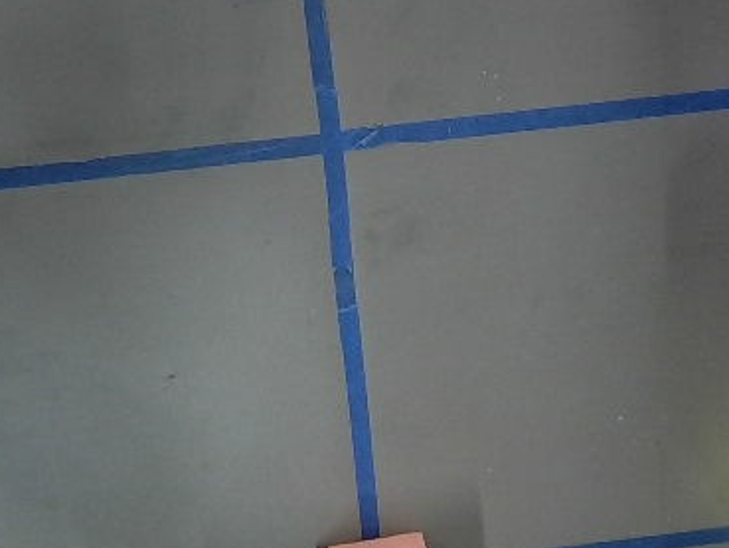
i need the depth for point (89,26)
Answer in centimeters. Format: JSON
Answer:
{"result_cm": 41.8}
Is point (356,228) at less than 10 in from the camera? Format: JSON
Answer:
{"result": false}
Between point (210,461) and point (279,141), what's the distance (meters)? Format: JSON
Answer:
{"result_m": 0.171}
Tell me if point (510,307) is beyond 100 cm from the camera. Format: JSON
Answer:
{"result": false}
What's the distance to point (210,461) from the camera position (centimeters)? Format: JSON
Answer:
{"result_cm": 47.8}
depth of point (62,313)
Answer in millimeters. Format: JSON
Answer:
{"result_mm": 453}
